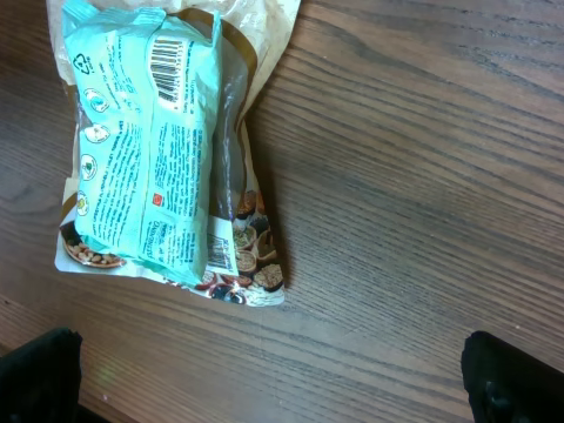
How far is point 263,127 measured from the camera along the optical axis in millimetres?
209

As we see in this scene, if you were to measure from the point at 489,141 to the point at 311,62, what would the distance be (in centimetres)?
9.3

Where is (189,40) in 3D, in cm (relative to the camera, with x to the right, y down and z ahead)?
(-3.6, -6.7, 14.8)

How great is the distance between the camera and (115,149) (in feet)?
0.60

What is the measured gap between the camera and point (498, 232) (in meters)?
0.19

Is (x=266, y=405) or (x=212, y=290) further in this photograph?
(x=266, y=405)

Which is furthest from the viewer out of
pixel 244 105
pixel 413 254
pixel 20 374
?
pixel 413 254

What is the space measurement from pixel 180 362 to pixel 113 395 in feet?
0.31

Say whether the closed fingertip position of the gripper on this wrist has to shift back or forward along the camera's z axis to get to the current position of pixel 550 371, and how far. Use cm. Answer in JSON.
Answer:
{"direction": "back", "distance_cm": 2.4}

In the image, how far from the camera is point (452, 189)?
0.618 feet

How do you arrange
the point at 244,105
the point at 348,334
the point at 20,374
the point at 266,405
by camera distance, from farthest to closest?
the point at 266,405 > the point at 348,334 > the point at 244,105 > the point at 20,374

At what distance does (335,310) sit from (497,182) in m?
0.11

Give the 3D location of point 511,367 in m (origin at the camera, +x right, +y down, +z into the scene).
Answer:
(0.047, 0.032, 0.077)

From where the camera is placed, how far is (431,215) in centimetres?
19.6

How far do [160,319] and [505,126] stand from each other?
0.828 feet

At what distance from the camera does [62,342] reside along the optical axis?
0.09 metres

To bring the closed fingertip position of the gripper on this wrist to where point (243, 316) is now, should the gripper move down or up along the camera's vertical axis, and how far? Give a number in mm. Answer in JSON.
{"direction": "down", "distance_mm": 36}

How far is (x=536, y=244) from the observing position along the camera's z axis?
184 millimetres

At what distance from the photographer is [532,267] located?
0.19 metres

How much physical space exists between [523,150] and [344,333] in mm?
140

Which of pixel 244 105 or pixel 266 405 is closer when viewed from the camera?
pixel 244 105

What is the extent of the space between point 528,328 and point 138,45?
0.760 feet

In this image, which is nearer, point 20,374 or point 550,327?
point 20,374

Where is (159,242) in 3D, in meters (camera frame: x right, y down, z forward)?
(-0.058, 0.015, 0.181)

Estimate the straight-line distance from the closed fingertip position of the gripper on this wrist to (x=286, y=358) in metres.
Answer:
0.17

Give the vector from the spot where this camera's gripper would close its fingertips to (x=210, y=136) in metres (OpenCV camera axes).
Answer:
(-0.030, -0.067, 0.070)

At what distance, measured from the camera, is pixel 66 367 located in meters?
0.09
